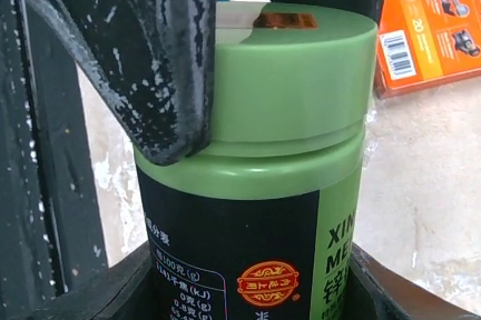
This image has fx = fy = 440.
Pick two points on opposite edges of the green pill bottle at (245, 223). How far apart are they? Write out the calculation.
Physical size ≈ 4.5 cm
Opposite edges: (144, 210), (351, 237)
Size in the image = √((351 − 144)² + (237 − 210)²) = 209 px
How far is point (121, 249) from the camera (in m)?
0.33
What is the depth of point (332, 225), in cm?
8.9
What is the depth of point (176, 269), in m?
0.09
